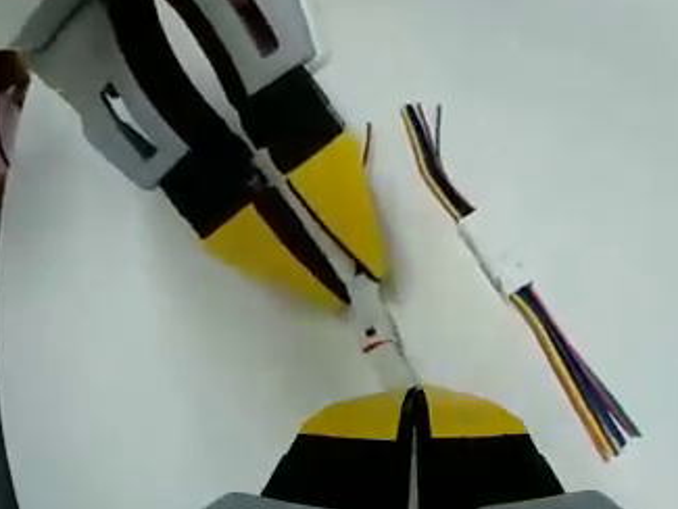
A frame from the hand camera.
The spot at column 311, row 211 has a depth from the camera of 127 millimetres.
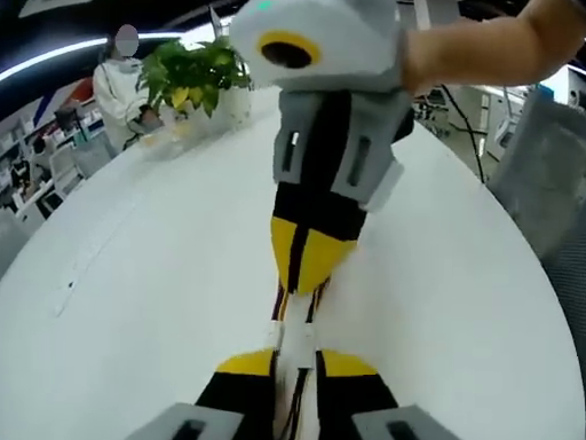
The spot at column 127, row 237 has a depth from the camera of 297 millimetres.
